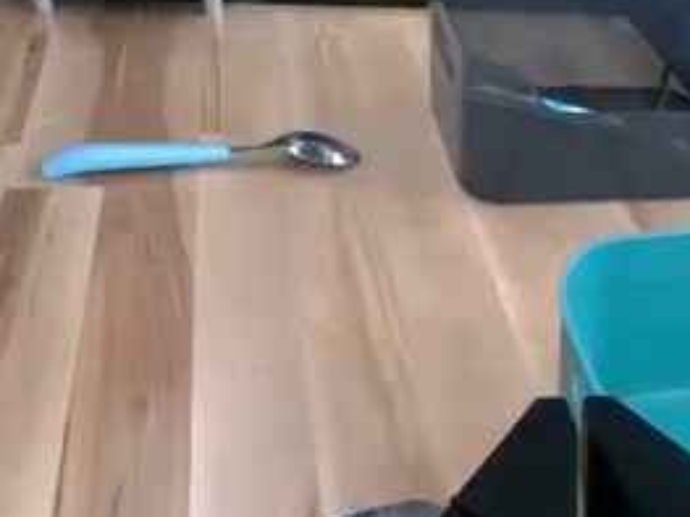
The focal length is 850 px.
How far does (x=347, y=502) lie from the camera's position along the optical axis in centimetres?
30.2

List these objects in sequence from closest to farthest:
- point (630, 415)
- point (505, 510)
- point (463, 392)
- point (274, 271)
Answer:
point (505, 510) < point (630, 415) < point (463, 392) < point (274, 271)

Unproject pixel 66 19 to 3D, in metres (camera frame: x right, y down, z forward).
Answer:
(-0.173, -0.152, 0.589)

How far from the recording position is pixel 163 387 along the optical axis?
344 mm

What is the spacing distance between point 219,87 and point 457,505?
0.479 metres

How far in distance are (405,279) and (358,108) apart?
157mm

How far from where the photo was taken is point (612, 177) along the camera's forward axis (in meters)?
0.435

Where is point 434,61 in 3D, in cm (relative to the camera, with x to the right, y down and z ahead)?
(5.3, -11.4, 49.6)

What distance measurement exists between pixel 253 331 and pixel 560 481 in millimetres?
297

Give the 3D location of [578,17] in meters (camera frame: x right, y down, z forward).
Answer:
(0.154, -0.160, 0.549)

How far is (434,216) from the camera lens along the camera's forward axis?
1.425 ft

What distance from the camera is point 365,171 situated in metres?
0.465

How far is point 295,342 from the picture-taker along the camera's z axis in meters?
0.364

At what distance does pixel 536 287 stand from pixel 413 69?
219 millimetres

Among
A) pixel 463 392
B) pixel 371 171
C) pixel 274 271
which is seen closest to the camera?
pixel 463 392

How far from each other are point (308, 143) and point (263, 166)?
0.027 metres

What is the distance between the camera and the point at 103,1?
2.003 feet

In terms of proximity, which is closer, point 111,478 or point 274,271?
point 111,478

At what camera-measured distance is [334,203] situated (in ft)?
1.443

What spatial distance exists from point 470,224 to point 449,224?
0.035ft

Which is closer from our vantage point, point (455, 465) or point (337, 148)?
point (455, 465)

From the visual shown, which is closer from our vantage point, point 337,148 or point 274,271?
point 274,271

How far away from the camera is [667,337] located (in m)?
0.320
